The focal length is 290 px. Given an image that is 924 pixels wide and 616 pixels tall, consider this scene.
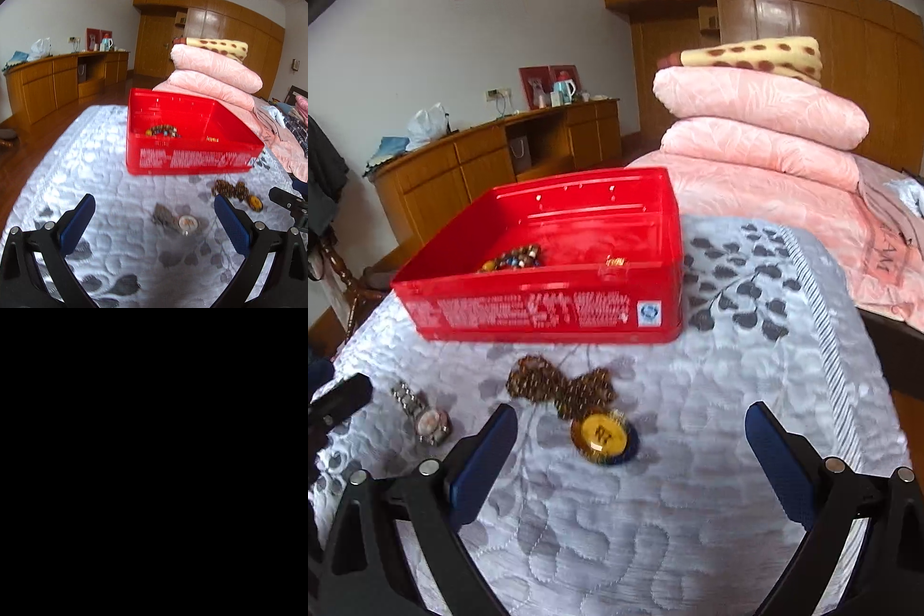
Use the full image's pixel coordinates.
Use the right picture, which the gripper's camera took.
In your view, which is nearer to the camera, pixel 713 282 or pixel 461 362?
pixel 461 362

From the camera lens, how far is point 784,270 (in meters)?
0.26

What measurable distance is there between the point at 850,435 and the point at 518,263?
330 millimetres

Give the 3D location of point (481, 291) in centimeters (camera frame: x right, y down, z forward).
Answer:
(-9.4, -1.2, 18.9)

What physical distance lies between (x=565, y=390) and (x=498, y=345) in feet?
0.27

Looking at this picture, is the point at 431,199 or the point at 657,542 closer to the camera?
the point at 657,542

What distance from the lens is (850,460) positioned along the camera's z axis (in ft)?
0.37

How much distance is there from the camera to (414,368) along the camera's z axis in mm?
215

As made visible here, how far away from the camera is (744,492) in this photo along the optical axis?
0.12 metres

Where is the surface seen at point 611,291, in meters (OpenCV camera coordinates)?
(-0.003, -0.010, 0.179)

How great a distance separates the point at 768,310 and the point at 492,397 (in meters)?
0.23

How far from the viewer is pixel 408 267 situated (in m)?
0.22

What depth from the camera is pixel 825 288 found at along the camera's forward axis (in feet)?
0.75

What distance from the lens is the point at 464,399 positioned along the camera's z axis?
188mm

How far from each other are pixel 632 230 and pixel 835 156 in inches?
28.38

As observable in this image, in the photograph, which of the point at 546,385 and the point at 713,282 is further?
the point at 713,282

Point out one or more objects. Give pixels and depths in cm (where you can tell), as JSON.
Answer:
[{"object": "dark blue backing", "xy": [628, 450], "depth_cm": 14.6}, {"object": "pale round dial", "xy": [429, 424], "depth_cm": 16.4}, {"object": "multicoloured beaded bracelet", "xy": [512, 258]}]

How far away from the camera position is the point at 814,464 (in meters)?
0.06
